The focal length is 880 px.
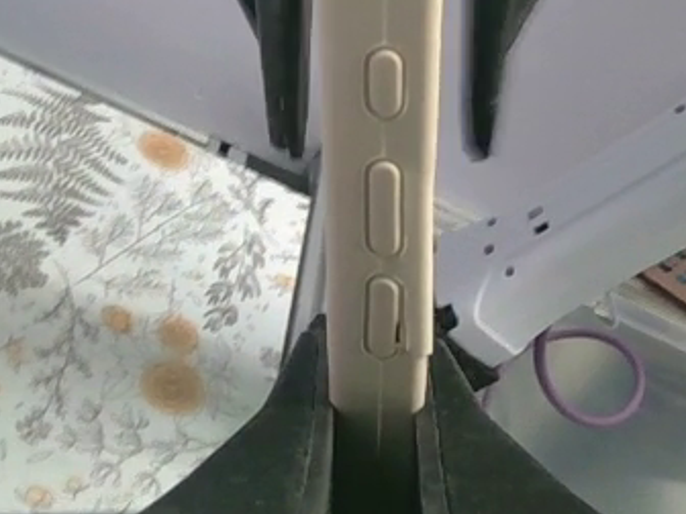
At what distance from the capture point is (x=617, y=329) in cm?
81.7

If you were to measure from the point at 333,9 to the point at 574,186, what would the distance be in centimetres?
36.8

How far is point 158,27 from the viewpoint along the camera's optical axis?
0.724 metres

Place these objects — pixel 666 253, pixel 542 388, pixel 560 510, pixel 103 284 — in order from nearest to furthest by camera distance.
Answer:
1. pixel 560 510
2. pixel 666 253
3. pixel 103 284
4. pixel 542 388

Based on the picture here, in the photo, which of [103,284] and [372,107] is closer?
[372,107]

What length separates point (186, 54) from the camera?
0.741m

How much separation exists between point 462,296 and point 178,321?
21.3cm

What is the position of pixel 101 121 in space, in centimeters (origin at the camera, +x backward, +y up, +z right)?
(-66.8, 10.2, -18.0)

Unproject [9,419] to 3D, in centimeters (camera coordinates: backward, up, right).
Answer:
(-47.6, -8.6, -17.6)

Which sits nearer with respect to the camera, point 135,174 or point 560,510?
point 560,510

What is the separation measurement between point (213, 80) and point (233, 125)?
0.138 feet

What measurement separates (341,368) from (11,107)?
592 millimetres

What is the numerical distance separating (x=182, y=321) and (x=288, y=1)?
45.4 cm

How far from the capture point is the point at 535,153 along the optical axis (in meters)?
0.786

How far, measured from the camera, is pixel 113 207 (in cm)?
61.6

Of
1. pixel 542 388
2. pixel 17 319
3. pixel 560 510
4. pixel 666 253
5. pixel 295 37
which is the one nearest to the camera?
pixel 560 510

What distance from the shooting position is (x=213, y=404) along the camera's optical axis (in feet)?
1.781

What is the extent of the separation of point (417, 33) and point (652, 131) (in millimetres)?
364

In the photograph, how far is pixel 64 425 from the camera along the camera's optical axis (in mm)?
488

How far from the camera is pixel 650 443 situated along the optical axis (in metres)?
0.723

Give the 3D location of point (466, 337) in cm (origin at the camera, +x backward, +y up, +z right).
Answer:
(-44.4, -4.1, 6.3)

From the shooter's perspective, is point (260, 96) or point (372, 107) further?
point (260, 96)

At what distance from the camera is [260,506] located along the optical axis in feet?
0.262
